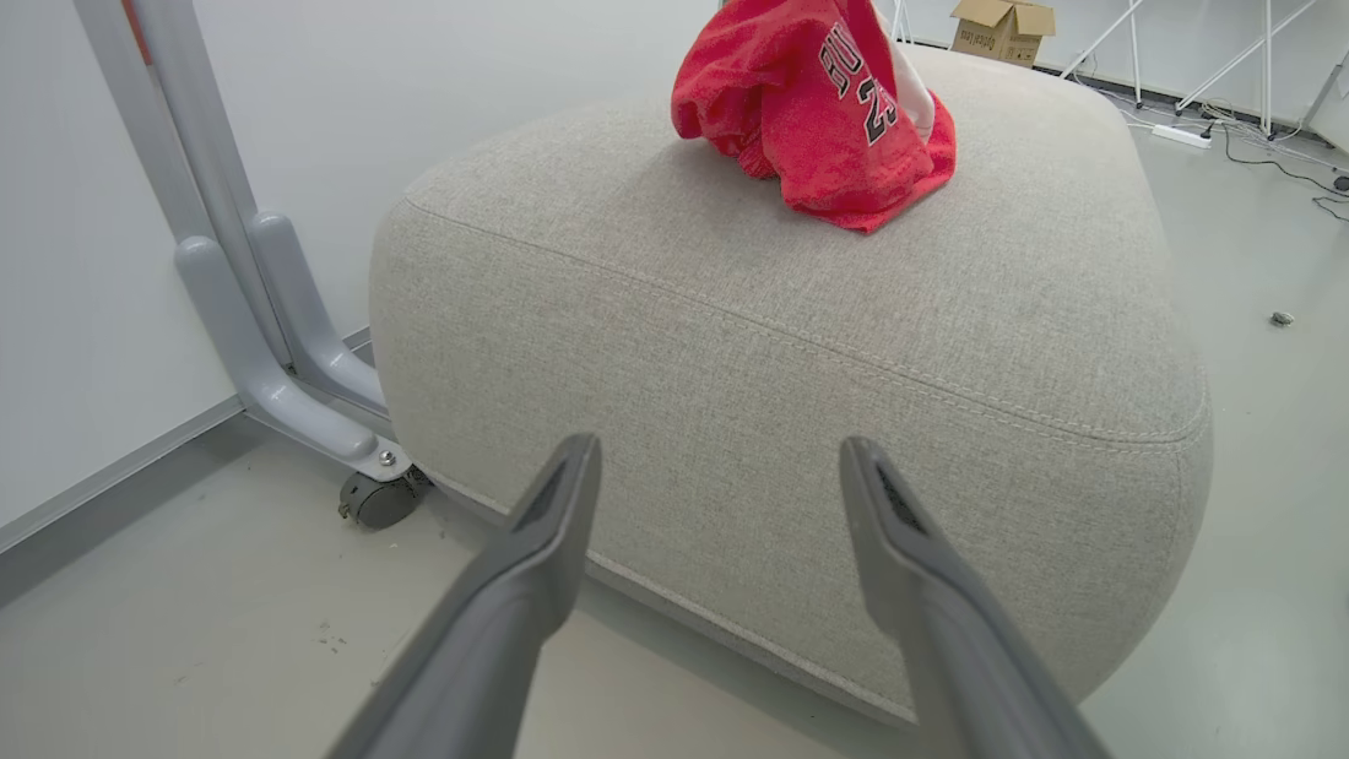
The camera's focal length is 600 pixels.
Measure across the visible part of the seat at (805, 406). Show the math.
Physical span: about 51.7 cm
Endpoints: (427, 471), (1191, 340)
Span in pixels = sqrt((1191 - 427)^2 + (471 - 340)^2) = 775 px
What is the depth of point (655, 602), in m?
0.45
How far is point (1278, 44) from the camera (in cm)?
220.3
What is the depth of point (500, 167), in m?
0.40
